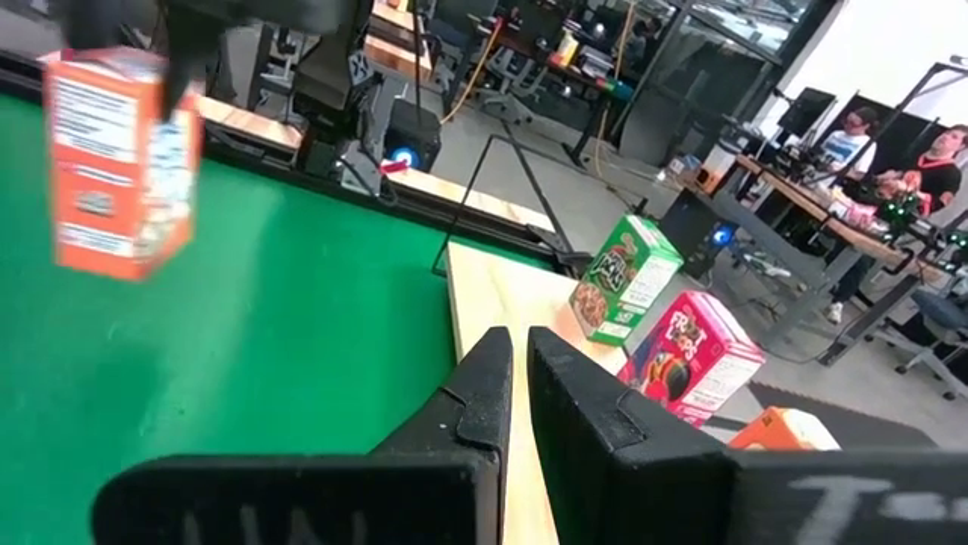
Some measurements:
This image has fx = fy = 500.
- Jaw opening for the green box seen at (637, 264)? (Unit: cm)
- roughly 7.6 cm
- Give me the longest visible dimension of the green box seen at (637, 264). (Unit: cm)
- roughly 13.1 cm
- Of the wooden board seen at (508, 294) and the red box seen at (698, 358), which lies nearer to the camera?
- the red box
